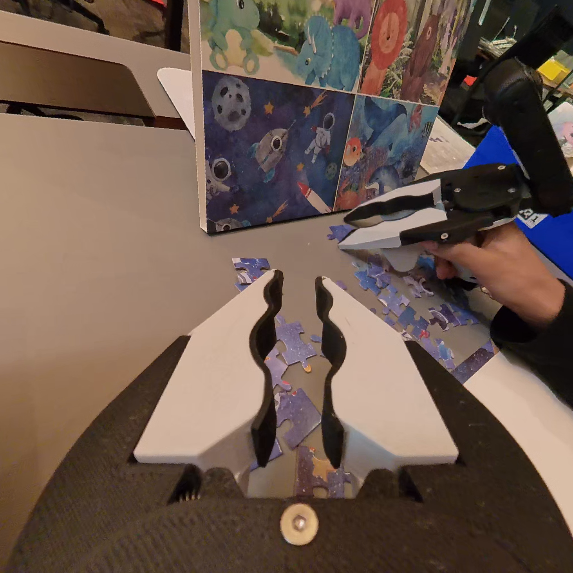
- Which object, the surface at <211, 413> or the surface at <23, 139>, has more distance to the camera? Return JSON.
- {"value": "surface at <23, 139>"}
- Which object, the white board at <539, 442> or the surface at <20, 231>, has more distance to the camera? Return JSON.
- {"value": "white board at <539, 442>"}
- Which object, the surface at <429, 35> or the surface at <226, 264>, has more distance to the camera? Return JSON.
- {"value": "surface at <429, 35>"}
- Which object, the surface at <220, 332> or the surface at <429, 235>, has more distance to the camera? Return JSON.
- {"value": "surface at <429, 235>"}
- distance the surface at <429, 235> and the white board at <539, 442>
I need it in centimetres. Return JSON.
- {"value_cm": 20.6}
